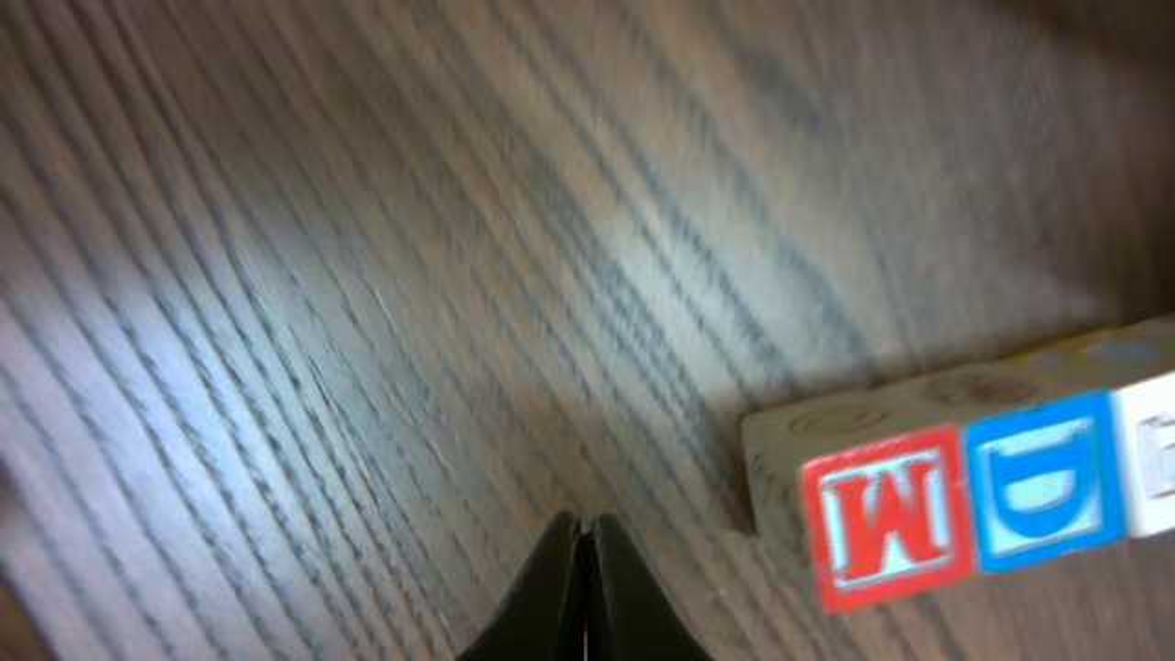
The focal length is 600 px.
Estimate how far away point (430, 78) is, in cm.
11.9
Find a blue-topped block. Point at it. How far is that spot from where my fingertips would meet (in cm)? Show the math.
Where the fingertips would meet: pixel (581, 546), depth ≈ 9.5 cm
Blue-topped block: pixel (1041, 450), depth ≈ 10.7 cm
Forward = object depth - fingertip depth = 10.7 - 9.5 = 1.2 cm
Right of the fingertips ≈ 8.3 cm
Down from the fingertips ≈ -1.3 cm
Distance = sqrt(forward^2 + right^2 + down^2) = sqrt(1.2^2 + 8.3^2 + (-1.3)^2) = 8.5 cm
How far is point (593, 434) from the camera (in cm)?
13.1
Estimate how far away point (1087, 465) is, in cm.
10.8
